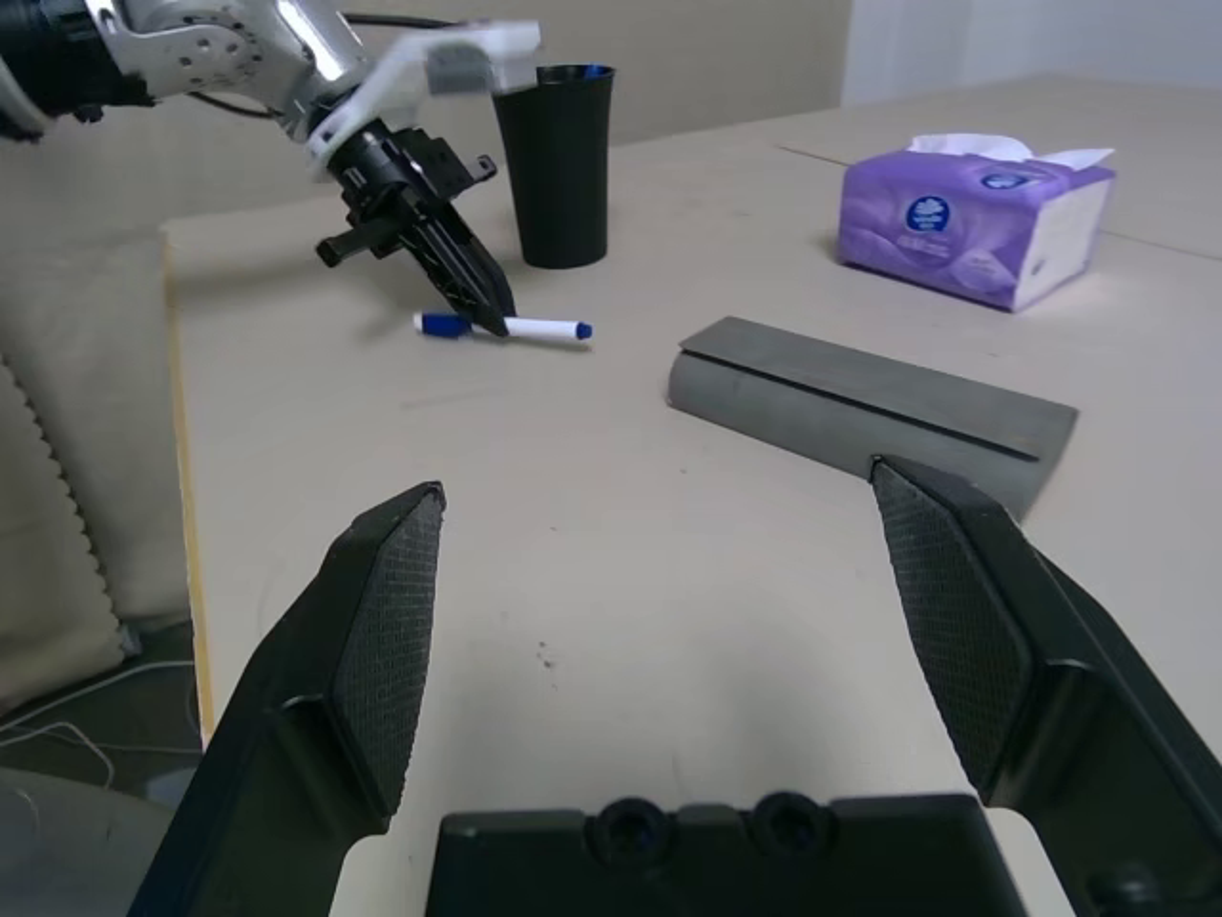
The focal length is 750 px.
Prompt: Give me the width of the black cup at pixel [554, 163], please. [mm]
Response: 64

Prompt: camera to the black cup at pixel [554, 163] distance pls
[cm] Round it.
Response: 47

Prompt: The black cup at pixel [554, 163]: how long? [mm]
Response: 131

